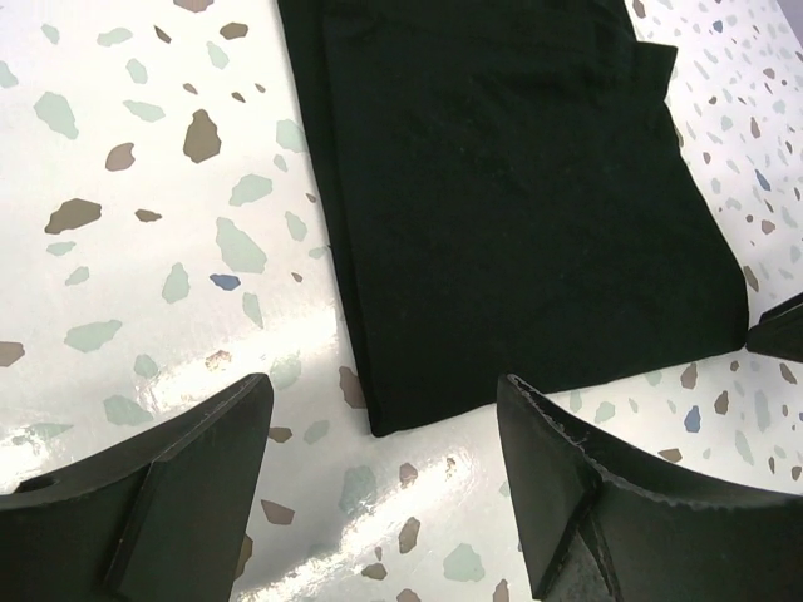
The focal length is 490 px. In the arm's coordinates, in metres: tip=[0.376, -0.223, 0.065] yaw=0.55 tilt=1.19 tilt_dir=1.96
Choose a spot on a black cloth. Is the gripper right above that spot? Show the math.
Black cloth: pixel (522, 226)
Going straight down, the gripper lands at: (332, 405)
Gap right in the picture ≈ 0.096 m
Gap up in the picture ≈ 0.097 m
Picture right, in the arm's axes = (cos(yaw), sin(yaw)) = (cos(0.55), sin(0.55)) = (0.853, 0.523)
Picture up, in the arm's axes = (-sin(yaw), cos(yaw)) = (-0.523, 0.853)
Move = gap right × picture right + gap up × picture up = 0.096 × (0.853, 0.523) + 0.097 × (-0.523, 0.853) = (0.031, 0.133) m
Goal = tip + move = (0.376, -0.223) + (0.031, 0.133) = (0.407, -0.090) m
Distance to move = √(0.031² + 0.133²) = 0.137 m
Lined up (within 0.02 m)? 0.137 ≥ 0.02, so no
